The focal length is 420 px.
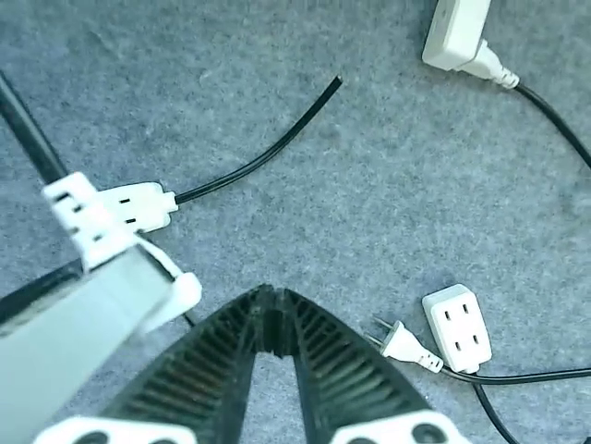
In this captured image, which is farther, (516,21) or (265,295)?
(516,21)

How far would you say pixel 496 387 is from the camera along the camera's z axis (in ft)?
0.948

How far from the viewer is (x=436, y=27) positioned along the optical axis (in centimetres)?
25.0

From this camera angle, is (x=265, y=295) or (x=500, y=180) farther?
(x=500, y=180)

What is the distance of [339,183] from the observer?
26.8 cm

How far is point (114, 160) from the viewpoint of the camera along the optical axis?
10.22 inches

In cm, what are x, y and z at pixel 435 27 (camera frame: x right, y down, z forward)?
(7.8, -11.7, 25.1)

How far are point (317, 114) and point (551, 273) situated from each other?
189 millimetres

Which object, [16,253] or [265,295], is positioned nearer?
[265,295]

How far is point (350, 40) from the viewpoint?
0.260 metres

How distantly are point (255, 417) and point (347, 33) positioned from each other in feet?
0.839

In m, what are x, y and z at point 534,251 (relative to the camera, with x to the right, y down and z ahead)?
(0.152, 0.019, 0.279)

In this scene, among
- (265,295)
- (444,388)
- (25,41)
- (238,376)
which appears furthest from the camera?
(444,388)

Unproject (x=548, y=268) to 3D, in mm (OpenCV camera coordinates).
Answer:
(163, 31, 281)

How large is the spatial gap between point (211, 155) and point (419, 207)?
0.138 metres

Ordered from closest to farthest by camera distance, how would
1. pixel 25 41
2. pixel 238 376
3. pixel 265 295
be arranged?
pixel 238 376
pixel 265 295
pixel 25 41

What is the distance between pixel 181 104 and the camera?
0.258 metres

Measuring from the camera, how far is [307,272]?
272 mm

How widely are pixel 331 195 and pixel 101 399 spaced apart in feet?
0.660

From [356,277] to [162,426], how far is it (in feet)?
0.681

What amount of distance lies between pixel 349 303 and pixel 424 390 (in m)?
0.082

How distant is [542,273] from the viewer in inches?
11.06

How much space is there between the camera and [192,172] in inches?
10.34
